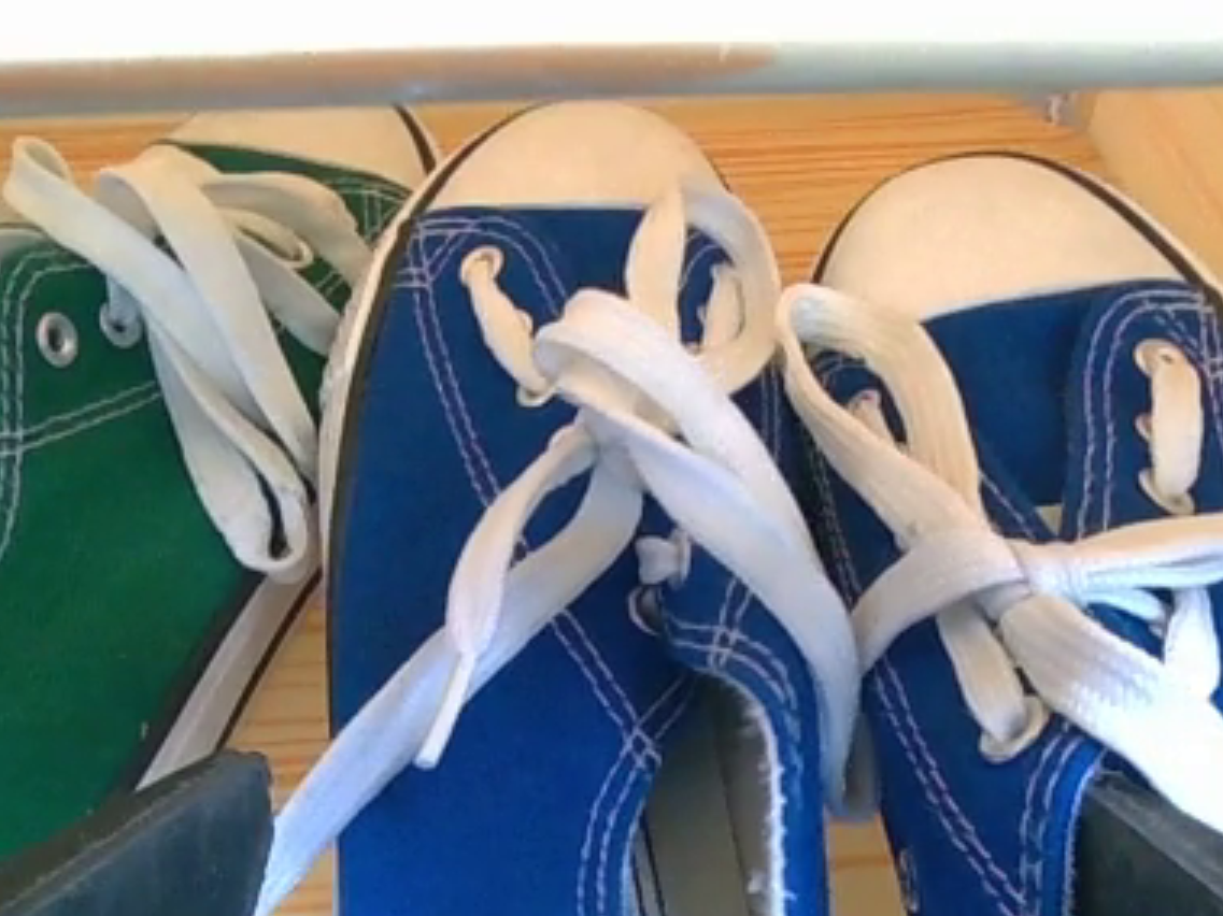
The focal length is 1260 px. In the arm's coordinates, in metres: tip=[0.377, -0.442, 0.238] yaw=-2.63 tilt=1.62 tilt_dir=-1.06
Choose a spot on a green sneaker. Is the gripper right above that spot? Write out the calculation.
Green sneaker: at (127, 343)
Spot straight below the gripper: (641, 806)
Error right in the picture ≈ -0.092 m
Error up in the picture ≈ 0.100 m
Picture right, in the arm's axes = (cos(yaw), sin(yaw)) = (cos(-2.63), sin(-2.63)) = (-0.872, -0.490)
Picture up, in the arm's axes = (-sin(yaw), cos(yaw)) = (0.490, -0.872)
Move = error right × picture right + error up × picture up = -0.092 × (-0.872, -0.490) + 0.100 × (0.490, -0.872) = (0.129, -0.042) m
Goal = tip + move = (0.377, -0.442) + (0.129, -0.042) = (0.506, -0.484) m
Length of the move = √(0.129² + (-0.042)²) = 0.136 m
Lined up (within 0.02 m)? 0.136 ≥ 0.02, so no
